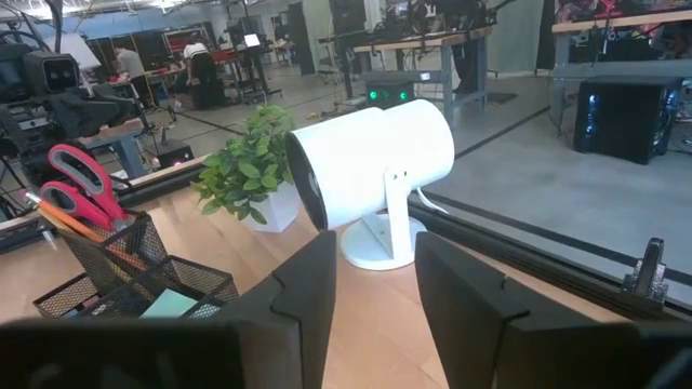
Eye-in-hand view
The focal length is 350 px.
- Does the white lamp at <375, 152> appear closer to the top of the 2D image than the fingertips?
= Yes
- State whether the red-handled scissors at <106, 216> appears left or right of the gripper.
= left
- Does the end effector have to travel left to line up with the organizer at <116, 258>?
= Yes
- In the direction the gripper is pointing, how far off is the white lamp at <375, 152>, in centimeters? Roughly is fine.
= 22
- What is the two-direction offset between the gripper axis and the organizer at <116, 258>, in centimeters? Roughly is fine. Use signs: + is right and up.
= -24, -13
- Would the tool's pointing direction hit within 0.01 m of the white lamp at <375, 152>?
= No
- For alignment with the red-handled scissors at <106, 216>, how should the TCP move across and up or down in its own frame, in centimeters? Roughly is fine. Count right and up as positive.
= -28, -10
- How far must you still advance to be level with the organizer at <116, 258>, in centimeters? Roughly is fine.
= 21
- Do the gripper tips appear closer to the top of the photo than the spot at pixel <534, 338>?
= Yes
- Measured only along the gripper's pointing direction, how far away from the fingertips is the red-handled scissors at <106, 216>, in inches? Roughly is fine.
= 10
